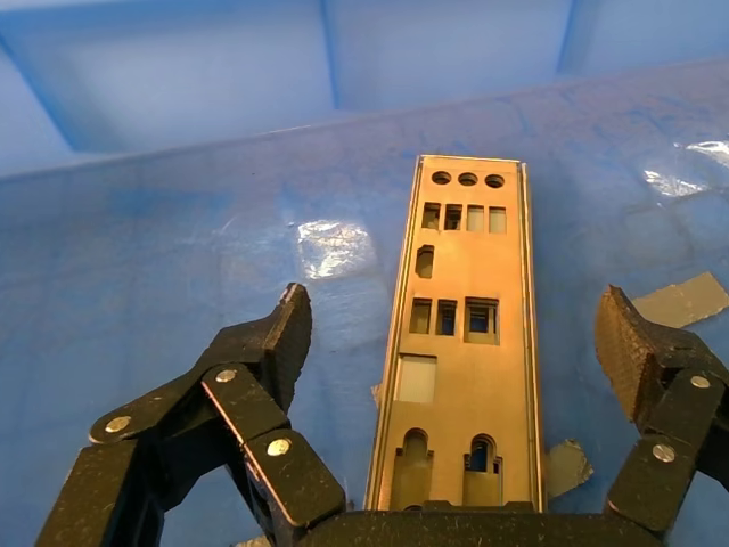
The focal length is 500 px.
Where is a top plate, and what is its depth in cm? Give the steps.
Location: (465, 377)
Endpoints: (390, 332), (534, 333)
Span in pixels = sqrt((534 - 390)^2 + (333 - 332)^2) = 144 px
Real span: about 4.8 cm
Depth = focal length * real span / span in pixels = 500 * 4.8 / 144 = 16.7 cm
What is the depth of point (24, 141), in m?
0.22
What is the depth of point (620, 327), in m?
0.14
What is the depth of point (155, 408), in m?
0.10
